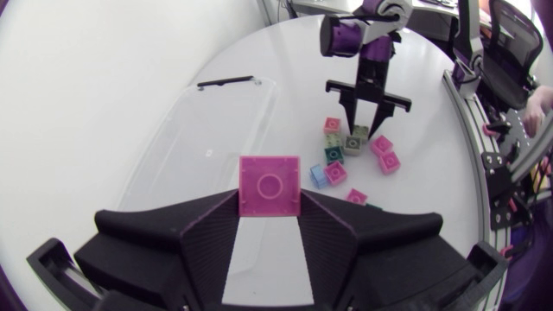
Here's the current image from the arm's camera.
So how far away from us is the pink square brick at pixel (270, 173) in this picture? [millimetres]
about 97 millimetres

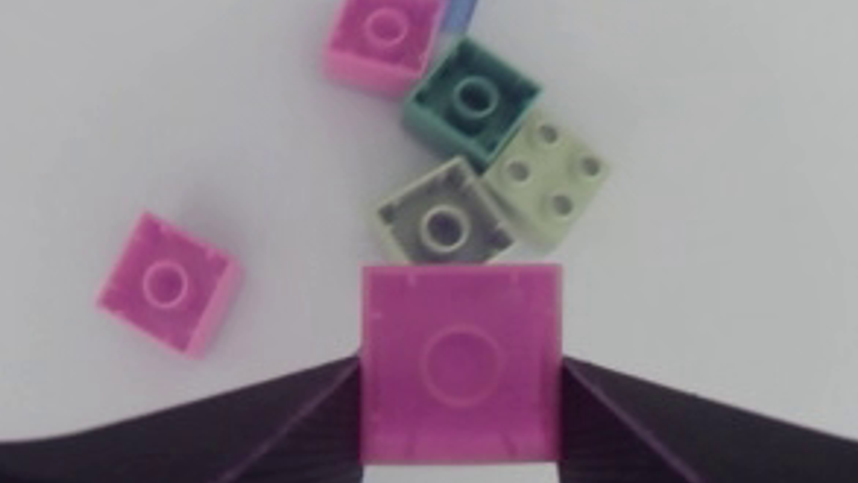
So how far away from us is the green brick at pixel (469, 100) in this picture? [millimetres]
about 210 millimetres

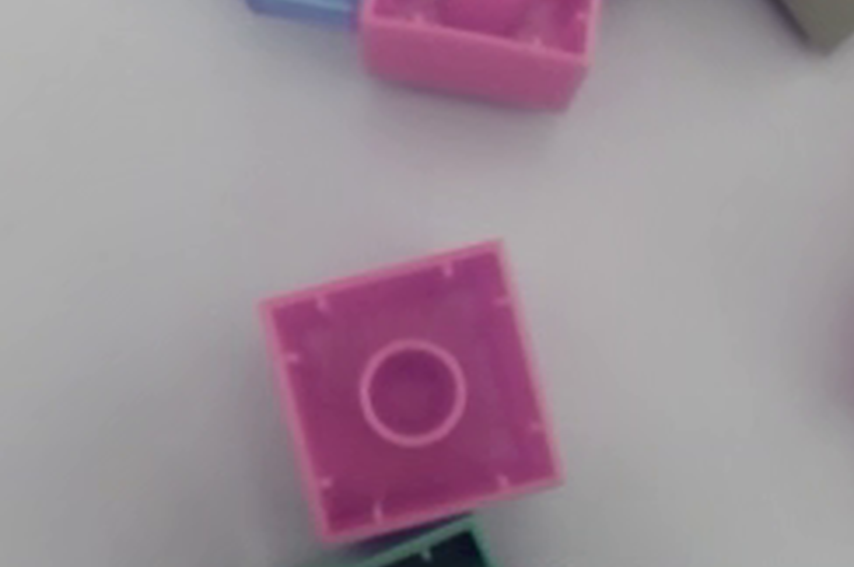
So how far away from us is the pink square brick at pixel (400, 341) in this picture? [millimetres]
about 102 millimetres

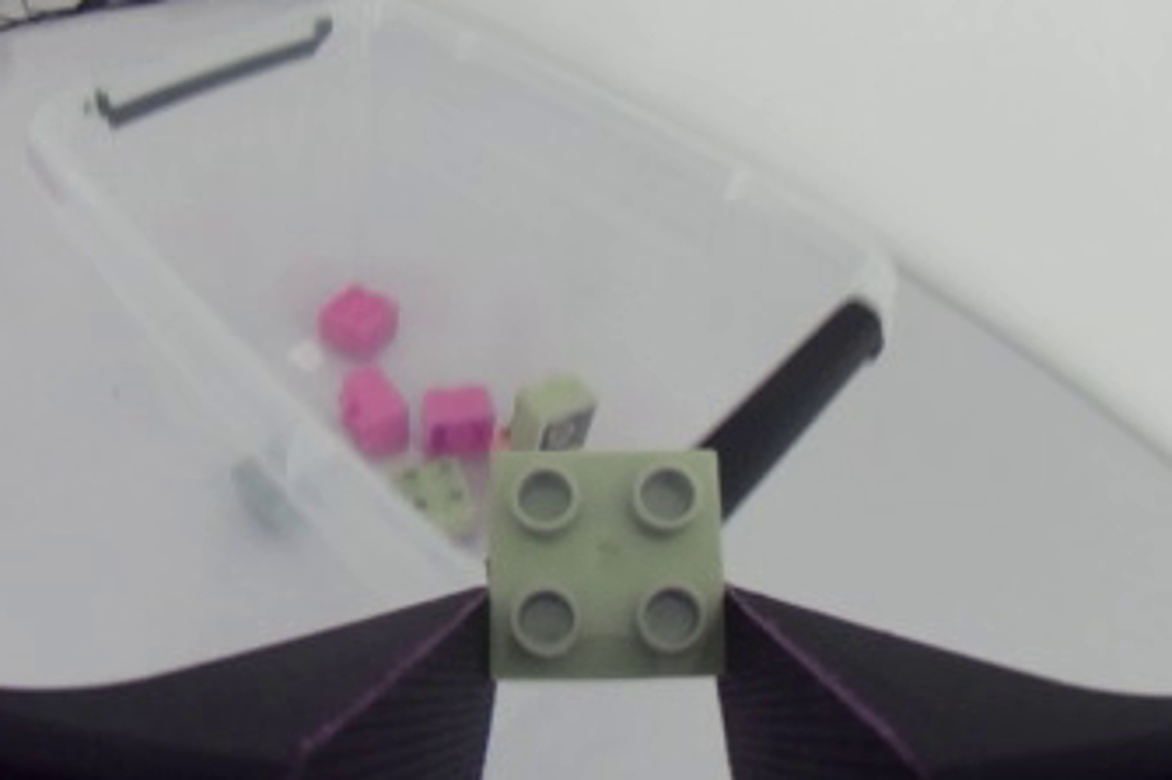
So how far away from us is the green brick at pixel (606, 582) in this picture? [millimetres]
about 100 millimetres

